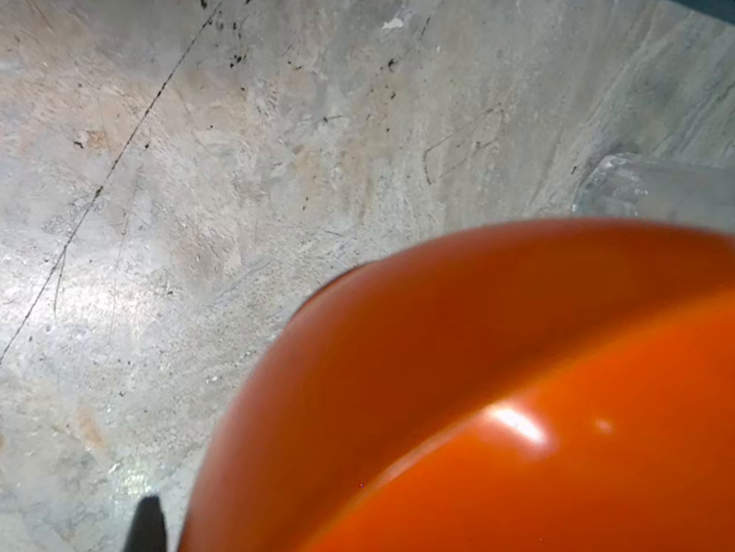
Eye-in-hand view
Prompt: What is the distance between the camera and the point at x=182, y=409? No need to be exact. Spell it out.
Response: Two hundred seventy millimetres

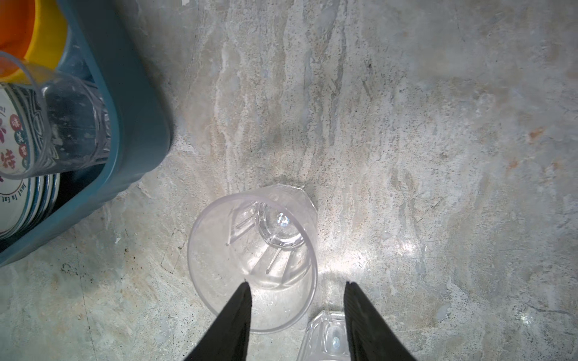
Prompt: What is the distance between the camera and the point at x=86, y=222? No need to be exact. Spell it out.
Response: Two hundred sixty-five millimetres

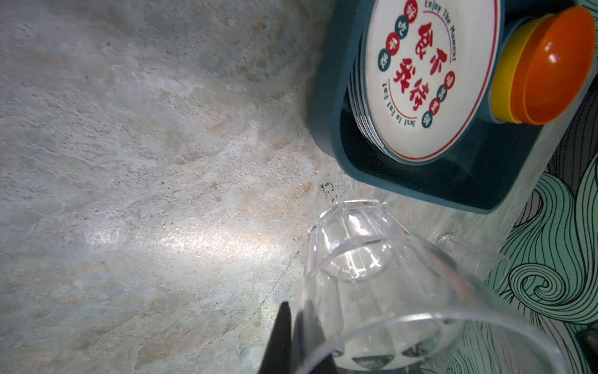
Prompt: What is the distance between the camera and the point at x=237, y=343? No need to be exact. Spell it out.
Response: Two hundred seventy-five millimetres

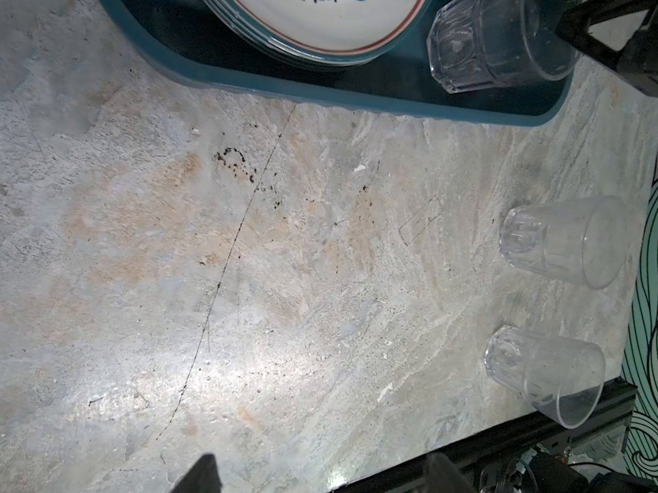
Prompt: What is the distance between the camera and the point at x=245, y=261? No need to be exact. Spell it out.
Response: Two hundred sixty-five millimetres

